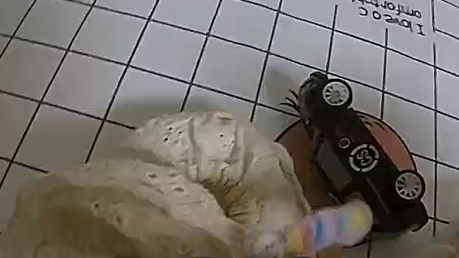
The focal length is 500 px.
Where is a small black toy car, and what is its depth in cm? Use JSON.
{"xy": [349, 161], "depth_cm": 17.7}
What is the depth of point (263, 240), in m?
0.132
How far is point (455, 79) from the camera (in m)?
0.245
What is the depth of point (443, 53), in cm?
25.3
